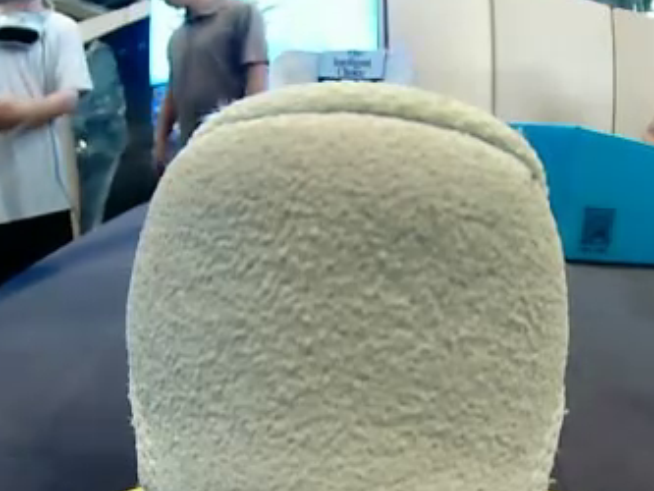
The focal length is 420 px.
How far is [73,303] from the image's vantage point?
0.316m

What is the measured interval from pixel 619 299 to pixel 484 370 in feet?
1.072

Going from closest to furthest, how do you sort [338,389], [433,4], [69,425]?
[338,389] < [69,425] < [433,4]

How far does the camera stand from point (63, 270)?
0.416 meters

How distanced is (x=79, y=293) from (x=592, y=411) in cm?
40.8

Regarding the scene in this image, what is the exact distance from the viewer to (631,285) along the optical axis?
0.317m

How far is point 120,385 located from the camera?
7.76 inches

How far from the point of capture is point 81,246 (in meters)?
0.524

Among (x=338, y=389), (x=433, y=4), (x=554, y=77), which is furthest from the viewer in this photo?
(x=554, y=77)

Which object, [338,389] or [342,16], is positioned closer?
[338,389]

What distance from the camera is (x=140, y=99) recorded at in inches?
82.90

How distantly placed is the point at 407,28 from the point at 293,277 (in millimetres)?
2104

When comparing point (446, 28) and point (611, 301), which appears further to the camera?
point (446, 28)

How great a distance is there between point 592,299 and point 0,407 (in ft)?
1.401

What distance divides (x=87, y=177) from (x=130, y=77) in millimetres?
674

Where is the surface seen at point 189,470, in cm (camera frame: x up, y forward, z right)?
(-3.2, 5.2, -2.1)

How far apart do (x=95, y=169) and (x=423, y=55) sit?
196.4 cm

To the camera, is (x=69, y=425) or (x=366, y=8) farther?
(x=366, y=8)

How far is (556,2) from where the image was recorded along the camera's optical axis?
6.083 ft

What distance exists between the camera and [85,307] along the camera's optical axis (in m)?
0.305

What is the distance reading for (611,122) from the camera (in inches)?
78.51

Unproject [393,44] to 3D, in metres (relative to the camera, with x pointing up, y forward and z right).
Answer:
(0.988, 1.821, 0.304)

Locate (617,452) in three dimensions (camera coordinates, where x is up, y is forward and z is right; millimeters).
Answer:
(-83, 129, 127)
